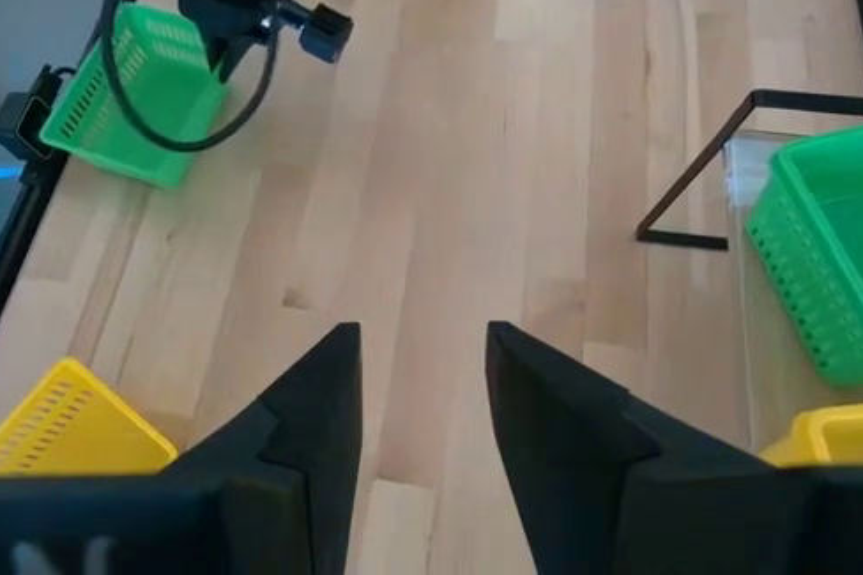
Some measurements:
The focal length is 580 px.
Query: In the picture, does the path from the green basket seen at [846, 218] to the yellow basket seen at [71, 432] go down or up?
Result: Down
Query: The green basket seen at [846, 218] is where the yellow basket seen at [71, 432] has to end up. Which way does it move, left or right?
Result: Right
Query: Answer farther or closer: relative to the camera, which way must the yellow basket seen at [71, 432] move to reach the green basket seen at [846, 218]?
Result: Closer
